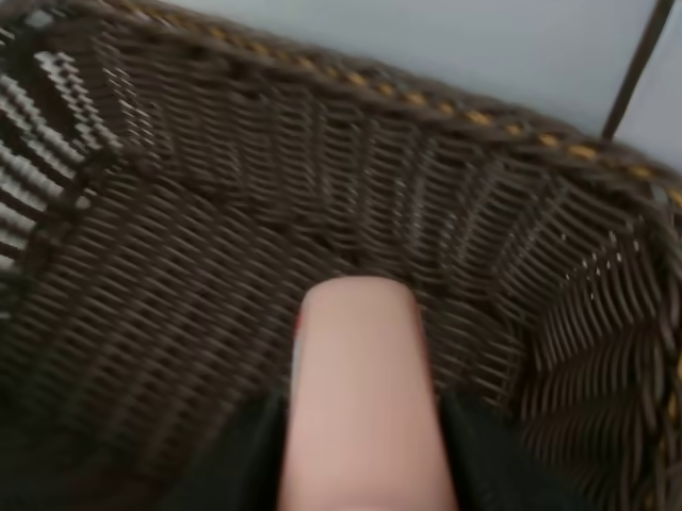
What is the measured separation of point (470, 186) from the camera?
261mm

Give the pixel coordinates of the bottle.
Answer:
(361,399)

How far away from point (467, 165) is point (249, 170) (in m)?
0.127

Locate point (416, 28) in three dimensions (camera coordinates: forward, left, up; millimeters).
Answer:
(280, -33, 100)

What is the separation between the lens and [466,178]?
0.256m

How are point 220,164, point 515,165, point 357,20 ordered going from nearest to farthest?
point 515,165, point 357,20, point 220,164

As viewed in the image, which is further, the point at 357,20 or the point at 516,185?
the point at 357,20

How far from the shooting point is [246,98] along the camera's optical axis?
299 mm

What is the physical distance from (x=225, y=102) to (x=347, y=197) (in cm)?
7.4

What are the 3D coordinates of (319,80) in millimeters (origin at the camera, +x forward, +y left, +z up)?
(279, 9, 78)

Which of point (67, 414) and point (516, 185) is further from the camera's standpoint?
point (67, 414)

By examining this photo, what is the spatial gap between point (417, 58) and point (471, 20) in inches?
1.11

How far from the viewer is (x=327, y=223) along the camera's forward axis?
0.327m

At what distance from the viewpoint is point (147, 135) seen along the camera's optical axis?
35.1cm

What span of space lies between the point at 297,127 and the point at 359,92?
0.144ft

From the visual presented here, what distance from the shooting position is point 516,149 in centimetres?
23.1

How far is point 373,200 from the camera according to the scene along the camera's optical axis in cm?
30.4

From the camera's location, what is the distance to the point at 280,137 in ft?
1.017
